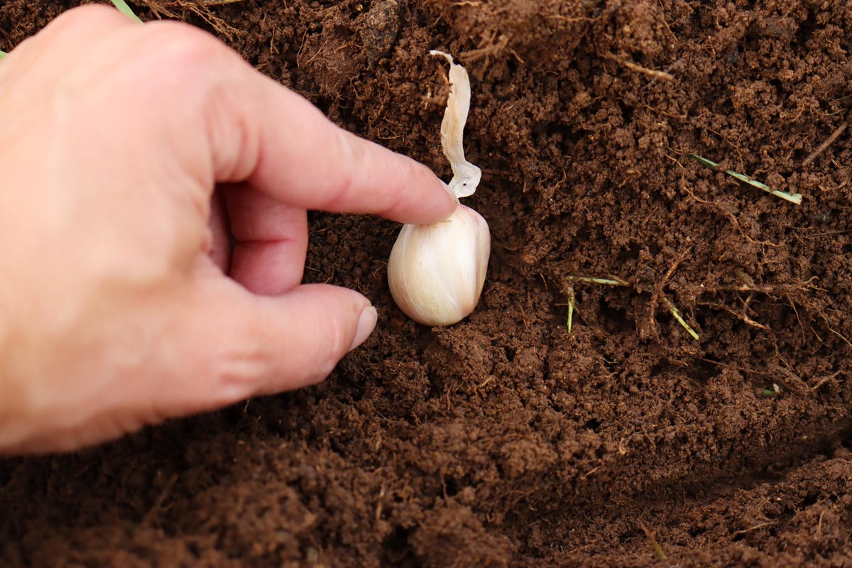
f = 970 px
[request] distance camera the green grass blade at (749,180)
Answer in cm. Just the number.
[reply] 25.6
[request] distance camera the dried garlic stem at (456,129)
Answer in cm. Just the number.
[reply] 25.5
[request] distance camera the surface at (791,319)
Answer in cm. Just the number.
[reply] 26.5
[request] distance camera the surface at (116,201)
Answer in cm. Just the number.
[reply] 19.2
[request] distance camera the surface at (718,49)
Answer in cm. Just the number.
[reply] 25.1
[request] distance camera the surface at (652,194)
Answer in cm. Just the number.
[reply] 26.1
